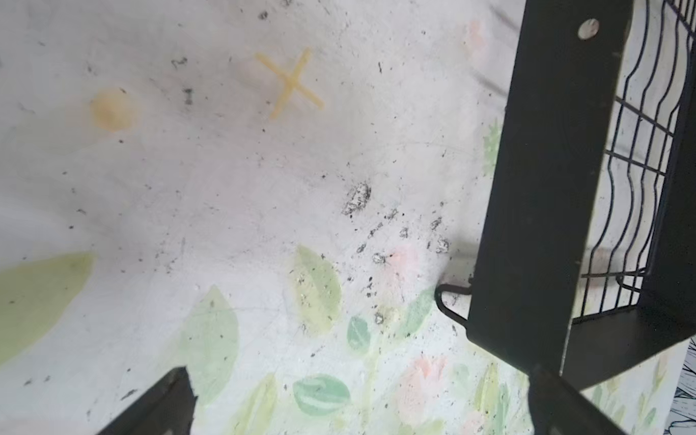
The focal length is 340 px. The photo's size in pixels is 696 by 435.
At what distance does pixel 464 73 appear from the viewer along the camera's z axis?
0.621 ft

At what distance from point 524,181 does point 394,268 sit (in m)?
0.08

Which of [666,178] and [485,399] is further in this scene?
[666,178]

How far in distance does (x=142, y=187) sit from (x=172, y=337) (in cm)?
5.5

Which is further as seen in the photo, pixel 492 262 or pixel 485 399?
pixel 485 399

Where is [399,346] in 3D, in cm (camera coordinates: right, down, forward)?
(3.0, 6.9, 20.4)

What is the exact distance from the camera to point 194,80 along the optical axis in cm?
12.4

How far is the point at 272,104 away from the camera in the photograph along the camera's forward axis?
13.9cm

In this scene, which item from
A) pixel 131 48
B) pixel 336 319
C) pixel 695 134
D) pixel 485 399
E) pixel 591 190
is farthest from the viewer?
pixel 695 134

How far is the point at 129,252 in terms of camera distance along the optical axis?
125 mm

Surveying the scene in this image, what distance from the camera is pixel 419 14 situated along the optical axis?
0.17 m

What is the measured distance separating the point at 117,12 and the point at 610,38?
7.38 inches

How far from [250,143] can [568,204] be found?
0.14m

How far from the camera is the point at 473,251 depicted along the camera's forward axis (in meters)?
0.22

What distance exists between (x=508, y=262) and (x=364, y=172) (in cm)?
8.3

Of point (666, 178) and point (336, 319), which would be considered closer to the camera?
point (336, 319)

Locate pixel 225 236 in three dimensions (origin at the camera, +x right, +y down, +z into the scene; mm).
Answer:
(-49, 7, 140)

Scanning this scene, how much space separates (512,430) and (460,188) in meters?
0.21

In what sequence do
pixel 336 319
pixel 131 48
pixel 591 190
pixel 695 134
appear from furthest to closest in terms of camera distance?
pixel 695 134
pixel 336 319
pixel 591 190
pixel 131 48

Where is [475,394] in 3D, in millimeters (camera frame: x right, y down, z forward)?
(93, 119, 254)

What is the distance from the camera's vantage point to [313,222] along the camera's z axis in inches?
6.27

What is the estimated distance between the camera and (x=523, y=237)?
0.16 m

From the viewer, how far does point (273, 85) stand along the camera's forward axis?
138 mm
